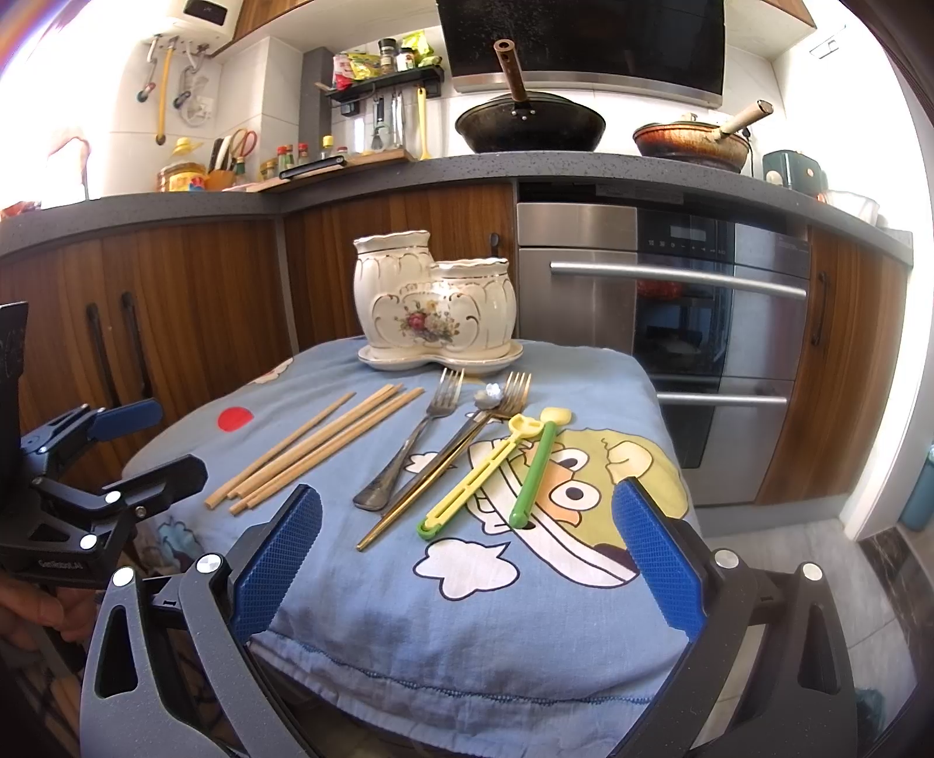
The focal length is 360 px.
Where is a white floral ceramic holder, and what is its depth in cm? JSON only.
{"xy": [420, 306], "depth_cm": 35.0}
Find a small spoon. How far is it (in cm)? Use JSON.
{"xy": [553, 417], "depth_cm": 27.4}
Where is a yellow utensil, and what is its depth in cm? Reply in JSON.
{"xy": [523, 427], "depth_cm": 26.4}
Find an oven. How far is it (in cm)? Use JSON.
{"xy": [705, 301], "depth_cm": 51.2}
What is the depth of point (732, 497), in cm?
63.4
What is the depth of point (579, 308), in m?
0.57
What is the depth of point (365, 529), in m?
0.17
